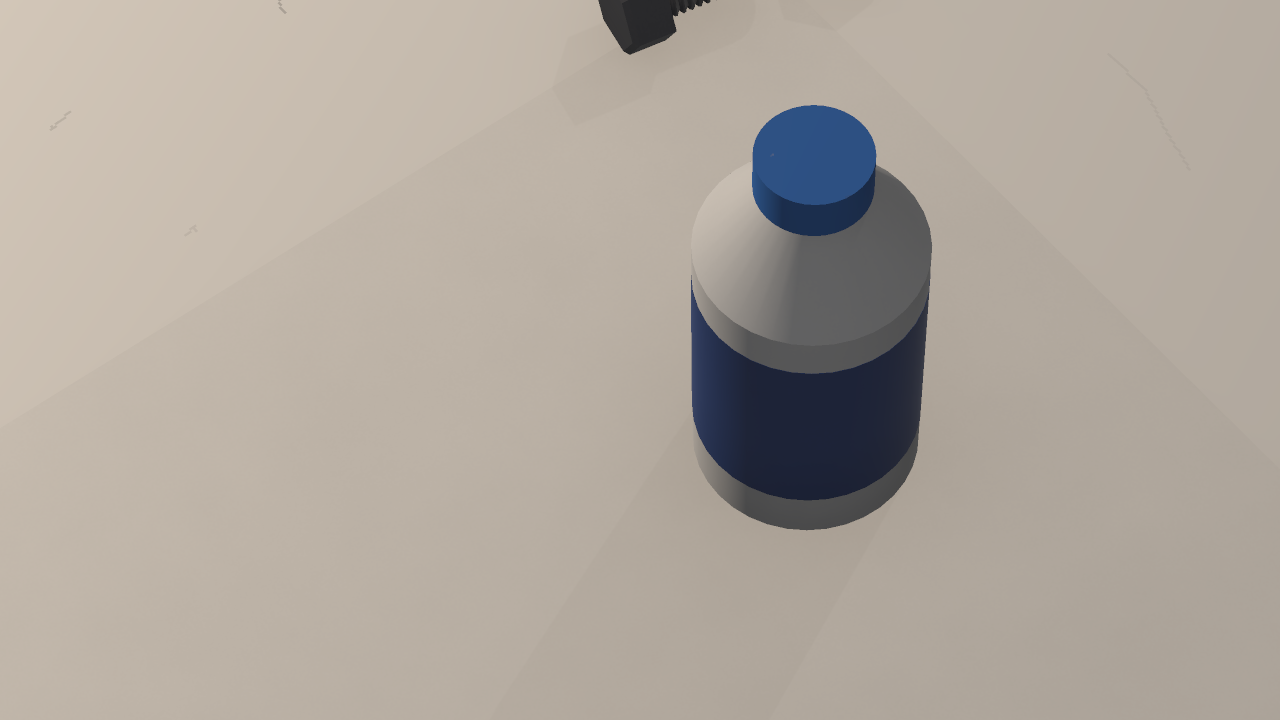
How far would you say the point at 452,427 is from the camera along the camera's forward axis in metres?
1.16

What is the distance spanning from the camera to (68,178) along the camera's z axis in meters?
1.21

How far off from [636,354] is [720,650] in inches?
3.72

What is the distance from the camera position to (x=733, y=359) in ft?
3.57

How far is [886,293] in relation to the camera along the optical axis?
107.0 cm

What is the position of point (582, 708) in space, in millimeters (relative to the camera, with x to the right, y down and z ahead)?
(-15, 89, 1113)

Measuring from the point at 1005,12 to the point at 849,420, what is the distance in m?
0.18

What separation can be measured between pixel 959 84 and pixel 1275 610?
18.7cm

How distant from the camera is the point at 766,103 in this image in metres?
1.22

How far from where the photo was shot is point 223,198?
3.951 feet

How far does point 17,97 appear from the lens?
122.5cm

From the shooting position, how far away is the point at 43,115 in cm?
122.1

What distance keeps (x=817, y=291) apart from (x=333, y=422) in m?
0.16

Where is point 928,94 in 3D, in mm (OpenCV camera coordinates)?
(81, -74, 1221)

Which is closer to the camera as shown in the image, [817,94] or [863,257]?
[863,257]

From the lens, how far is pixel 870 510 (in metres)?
1.14

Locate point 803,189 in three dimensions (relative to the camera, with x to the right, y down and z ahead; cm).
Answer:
(3.9, -4.1, 104.8)

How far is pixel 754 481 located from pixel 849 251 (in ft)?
0.30

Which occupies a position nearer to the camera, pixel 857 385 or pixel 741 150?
pixel 857 385

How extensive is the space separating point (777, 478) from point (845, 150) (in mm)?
107
